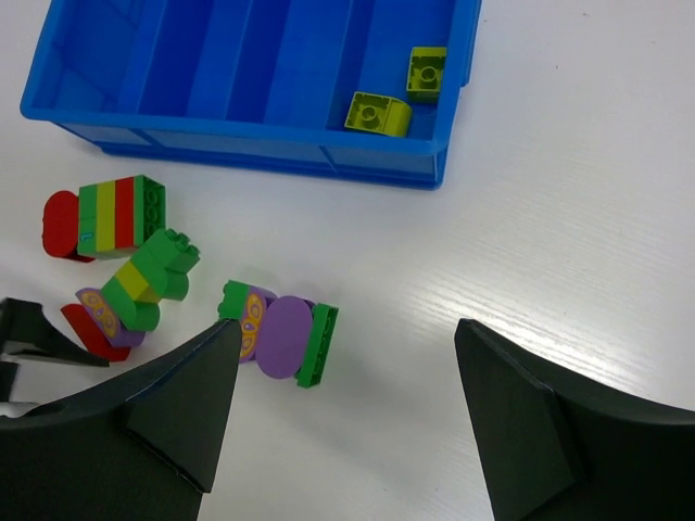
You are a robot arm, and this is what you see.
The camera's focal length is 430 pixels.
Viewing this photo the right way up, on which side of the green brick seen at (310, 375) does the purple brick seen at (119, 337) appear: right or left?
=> Left.
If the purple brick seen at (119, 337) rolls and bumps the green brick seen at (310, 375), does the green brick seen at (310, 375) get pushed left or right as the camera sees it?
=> Right.
